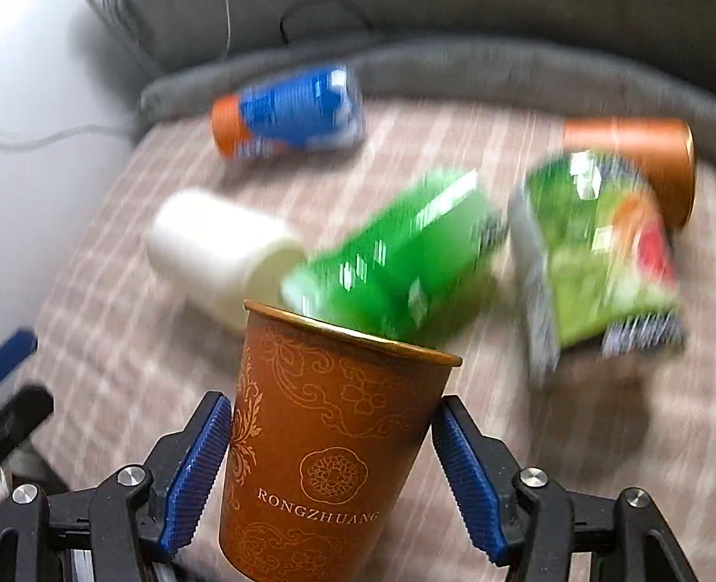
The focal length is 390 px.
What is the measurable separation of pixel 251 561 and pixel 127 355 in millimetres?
250

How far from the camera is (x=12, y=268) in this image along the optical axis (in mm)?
364

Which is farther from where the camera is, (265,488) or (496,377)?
(496,377)

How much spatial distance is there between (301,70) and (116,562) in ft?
1.34

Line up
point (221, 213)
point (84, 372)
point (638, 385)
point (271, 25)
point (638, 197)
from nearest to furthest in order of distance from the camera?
point (638, 197) → point (638, 385) → point (221, 213) → point (84, 372) → point (271, 25)

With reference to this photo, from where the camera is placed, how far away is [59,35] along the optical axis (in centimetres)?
32.3

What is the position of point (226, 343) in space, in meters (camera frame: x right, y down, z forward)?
(-0.091, 0.037, 0.257)

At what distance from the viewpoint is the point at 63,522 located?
52 millimetres

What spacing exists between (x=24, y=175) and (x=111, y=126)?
0.16m

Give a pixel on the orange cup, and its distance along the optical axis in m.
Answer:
[325,458], 0.087 m

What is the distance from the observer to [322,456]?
0.286ft

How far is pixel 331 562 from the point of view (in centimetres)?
9.1

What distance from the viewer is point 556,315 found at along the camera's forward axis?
0.14 metres

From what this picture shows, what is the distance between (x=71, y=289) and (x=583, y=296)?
0.47 metres

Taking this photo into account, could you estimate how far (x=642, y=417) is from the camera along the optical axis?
0.16 m

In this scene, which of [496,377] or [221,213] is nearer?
[496,377]

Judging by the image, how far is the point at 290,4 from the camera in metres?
0.31

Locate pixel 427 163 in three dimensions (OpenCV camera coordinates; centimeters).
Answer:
(5.5, -9.9, 28.6)
